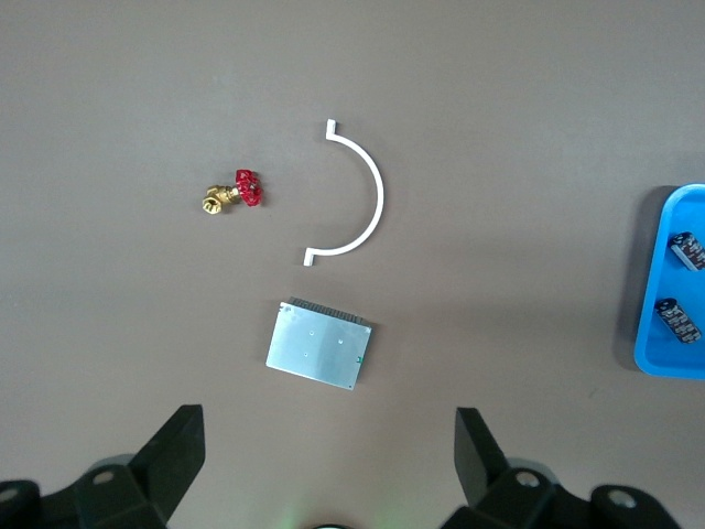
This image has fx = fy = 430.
The range from the camera to the point at (393, 152) is 57.8 cm.
The 3D distance between the point at (401, 256) and the point at (51, 239) comes to 51.5 cm.
The camera's distance to the point at (600, 304) comes out to 60.2 cm.
The point at (51, 239) has a depth from the camera of 62.5 cm.
